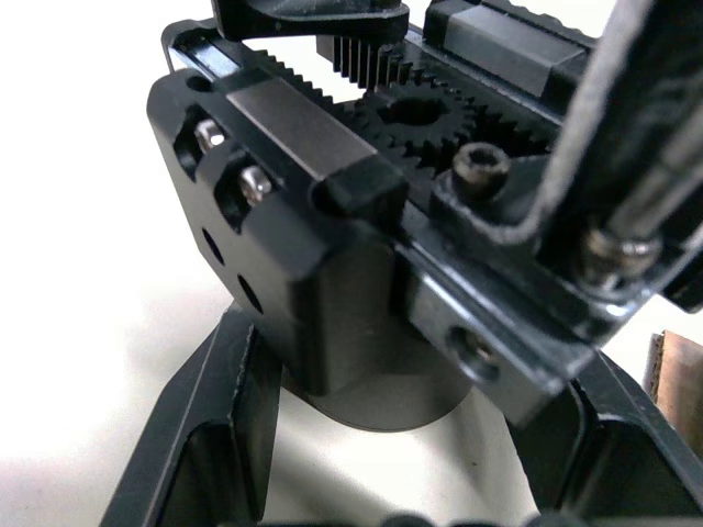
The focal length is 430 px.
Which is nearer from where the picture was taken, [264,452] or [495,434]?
[264,452]

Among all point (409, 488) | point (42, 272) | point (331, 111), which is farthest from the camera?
point (42, 272)

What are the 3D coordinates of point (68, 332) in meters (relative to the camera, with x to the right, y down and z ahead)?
(-0.068, 0.017, 0.103)

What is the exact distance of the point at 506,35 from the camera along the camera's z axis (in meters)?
0.06

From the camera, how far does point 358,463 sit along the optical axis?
0.291 ft

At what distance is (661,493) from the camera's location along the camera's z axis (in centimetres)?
5.5

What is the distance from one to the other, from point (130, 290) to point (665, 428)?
4.44 inches

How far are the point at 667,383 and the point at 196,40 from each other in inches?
4.79

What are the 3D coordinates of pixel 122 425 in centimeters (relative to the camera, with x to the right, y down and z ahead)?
(-4.8, 3.5, 9.0)

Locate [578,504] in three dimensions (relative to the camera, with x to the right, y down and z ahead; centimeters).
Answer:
(3.5, 3.7, 6.4)

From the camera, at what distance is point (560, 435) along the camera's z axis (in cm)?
6.5

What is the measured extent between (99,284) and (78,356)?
2.0 cm

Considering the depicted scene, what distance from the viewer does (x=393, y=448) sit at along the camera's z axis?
9.1 centimetres

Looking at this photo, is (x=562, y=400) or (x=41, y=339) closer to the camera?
(x=562, y=400)

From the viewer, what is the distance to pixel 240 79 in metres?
0.06

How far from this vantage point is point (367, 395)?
0.08 metres

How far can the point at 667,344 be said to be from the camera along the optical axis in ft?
0.35

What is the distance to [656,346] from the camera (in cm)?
11.1

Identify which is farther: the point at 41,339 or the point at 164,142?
the point at 41,339

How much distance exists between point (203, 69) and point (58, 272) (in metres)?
0.08

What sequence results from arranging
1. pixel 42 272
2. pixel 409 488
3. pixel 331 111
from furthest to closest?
pixel 42 272, pixel 409 488, pixel 331 111

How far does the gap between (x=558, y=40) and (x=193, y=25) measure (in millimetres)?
57

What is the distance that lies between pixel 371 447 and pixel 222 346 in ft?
0.14
